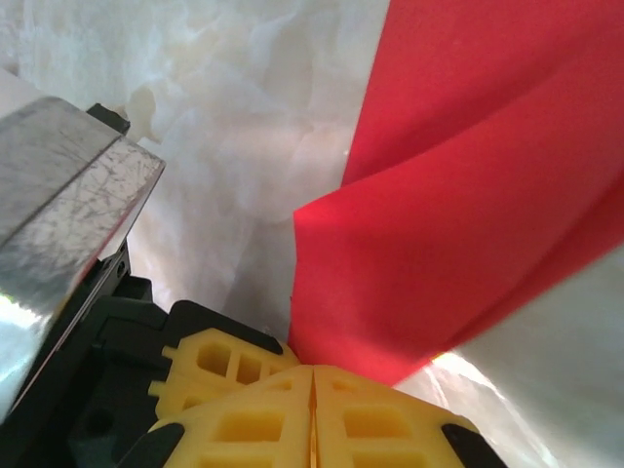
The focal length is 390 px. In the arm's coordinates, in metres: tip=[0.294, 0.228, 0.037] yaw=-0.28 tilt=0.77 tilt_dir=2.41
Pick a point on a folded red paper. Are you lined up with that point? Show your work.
Folded red paper: pixel (468, 224)
Going straight down, the gripper lands at: (376, 346)
Error right in the picture ≈ 0.026 m
Error up in the picture ≈ 0.039 m
Picture right, in the arm's axes = (cos(yaw), sin(yaw)) = (cos(-0.28), sin(-0.28)) = (0.961, -0.276)
Picture up, in the arm's axes = (-sin(yaw), cos(yaw)) = (0.276, 0.961)
Move = error right · picture right + error up · picture up = 0.026 · (0.961, -0.276) + 0.039 · (0.276, 0.961) = (0.036, 0.030) m
New position = tip + move = (0.294, 0.228) + (0.036, 0.030) = (0.330, 0.258) m
Length of the move = √(0.036² + 0.030²) = 0.047 m
Lined up (within 0.02 m)? 0.047 ≥ 0.02, so no
